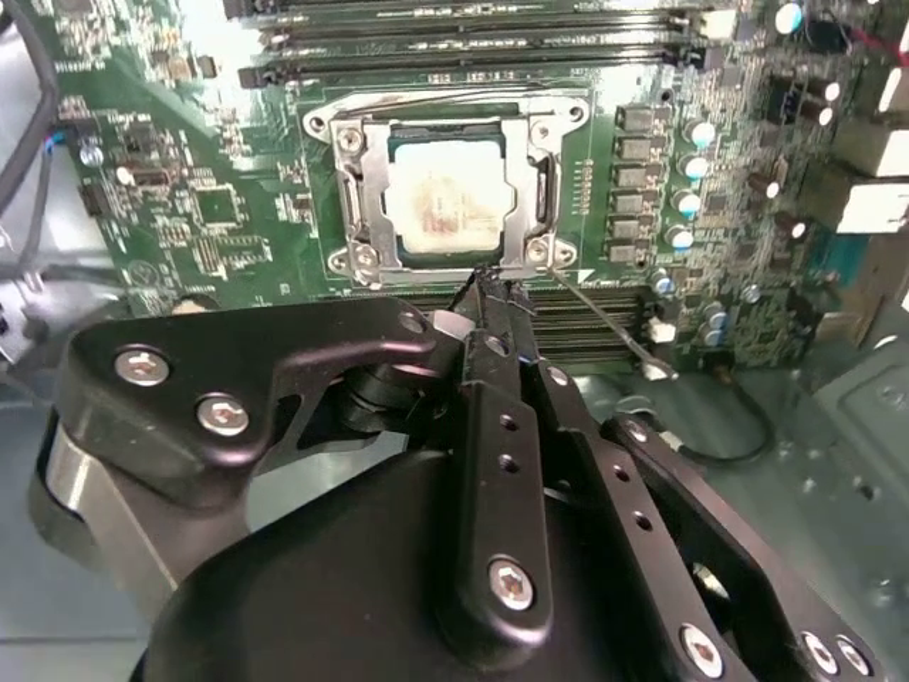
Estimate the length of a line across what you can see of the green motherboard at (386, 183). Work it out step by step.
Real span ≈ 27.9 cm
Edge pixels: (83, 183), (804, 183)
Apparent span = 804 − 83 = 721 px
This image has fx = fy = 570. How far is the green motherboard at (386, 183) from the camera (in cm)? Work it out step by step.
Distance = focal length × real span ÷ apparent span = 570 × 27.9 ÷ 721 = 22.1 cm
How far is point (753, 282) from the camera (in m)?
0.240
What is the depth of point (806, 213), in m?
0.217
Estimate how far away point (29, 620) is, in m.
0.223
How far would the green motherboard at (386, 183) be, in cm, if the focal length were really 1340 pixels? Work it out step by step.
Distance = focal length × real span ÷ apparent span = 1340 × 27.9 ÷ 721 = 51.9 cm
